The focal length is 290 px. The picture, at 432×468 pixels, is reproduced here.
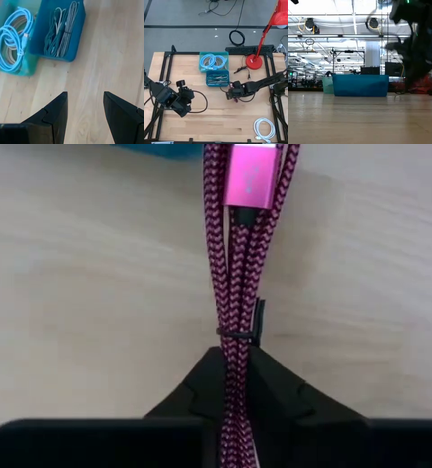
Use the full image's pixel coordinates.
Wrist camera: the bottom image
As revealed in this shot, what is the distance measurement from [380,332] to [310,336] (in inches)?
1.12

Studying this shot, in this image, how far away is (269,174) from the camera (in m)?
0.089

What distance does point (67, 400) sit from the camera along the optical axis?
0.522 feet

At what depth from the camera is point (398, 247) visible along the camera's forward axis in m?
0.123

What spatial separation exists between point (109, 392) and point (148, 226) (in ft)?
0.291

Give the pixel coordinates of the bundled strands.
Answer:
(236, 338)

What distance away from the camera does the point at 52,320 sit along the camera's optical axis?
0.157 m

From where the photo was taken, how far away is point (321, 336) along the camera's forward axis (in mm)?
132

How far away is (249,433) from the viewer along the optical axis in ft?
0.309

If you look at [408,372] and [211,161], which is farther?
[408,372]

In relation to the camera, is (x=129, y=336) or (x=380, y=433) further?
(x=129, y=336)

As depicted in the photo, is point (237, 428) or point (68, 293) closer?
point (237, 428)

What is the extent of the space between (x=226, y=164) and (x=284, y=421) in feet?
0.248

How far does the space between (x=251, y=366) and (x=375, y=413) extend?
3.04 inches

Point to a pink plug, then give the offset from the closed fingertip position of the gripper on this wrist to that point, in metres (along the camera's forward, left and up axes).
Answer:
[254,176], offset (-0.020, -0.006, 0.059)

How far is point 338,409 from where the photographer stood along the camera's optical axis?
0.062 meters

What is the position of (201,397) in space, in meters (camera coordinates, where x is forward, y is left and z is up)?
(0.067, 0.003, -0.021)

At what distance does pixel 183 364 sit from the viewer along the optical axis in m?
0.145

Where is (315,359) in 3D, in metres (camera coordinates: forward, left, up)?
(0.133, -0.044, -0.024)
